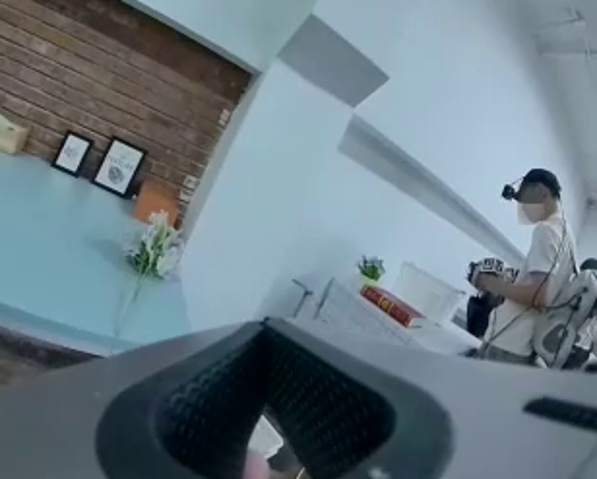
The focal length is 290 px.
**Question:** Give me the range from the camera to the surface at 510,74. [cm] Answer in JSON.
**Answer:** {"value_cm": 178}

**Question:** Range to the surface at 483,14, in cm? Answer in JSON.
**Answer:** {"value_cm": 146}

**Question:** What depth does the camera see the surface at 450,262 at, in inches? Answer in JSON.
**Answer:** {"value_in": 89}

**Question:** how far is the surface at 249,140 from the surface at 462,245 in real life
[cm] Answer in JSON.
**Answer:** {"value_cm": 202}

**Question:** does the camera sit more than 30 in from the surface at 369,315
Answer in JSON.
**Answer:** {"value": true}

